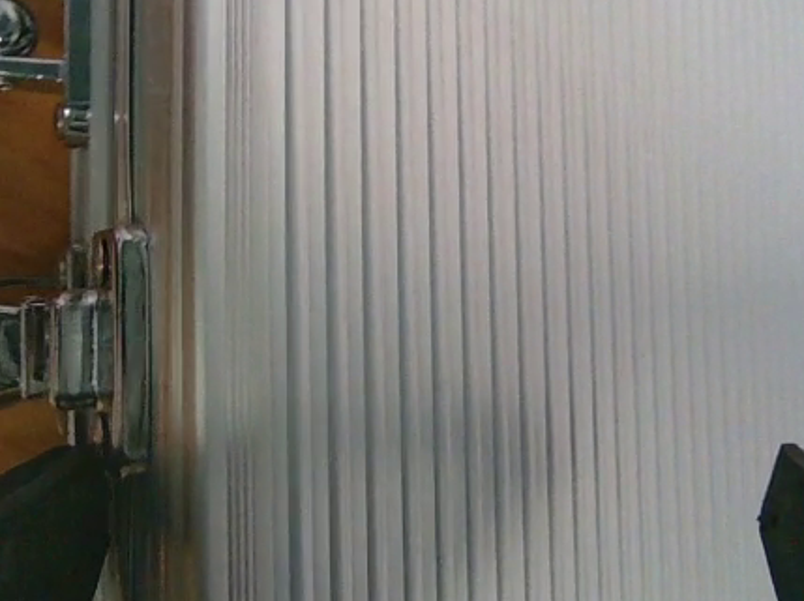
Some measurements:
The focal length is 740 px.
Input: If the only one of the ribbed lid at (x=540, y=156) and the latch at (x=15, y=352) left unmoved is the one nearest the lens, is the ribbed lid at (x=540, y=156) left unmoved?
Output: no
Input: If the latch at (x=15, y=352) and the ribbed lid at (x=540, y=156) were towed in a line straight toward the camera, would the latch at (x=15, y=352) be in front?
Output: yes
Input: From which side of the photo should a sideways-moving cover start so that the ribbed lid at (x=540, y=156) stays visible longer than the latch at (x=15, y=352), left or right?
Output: left
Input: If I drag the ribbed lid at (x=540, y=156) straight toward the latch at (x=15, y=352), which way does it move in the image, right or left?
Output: left
